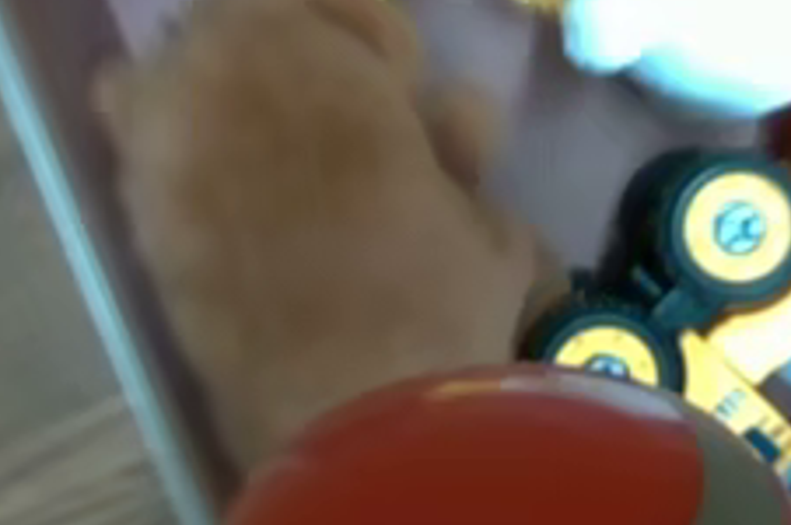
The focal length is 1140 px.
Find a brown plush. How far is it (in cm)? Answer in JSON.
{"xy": [337, 257], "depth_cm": 21.5}
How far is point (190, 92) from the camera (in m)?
0.217
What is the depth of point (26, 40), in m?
0.207
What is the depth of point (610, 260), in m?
0.296
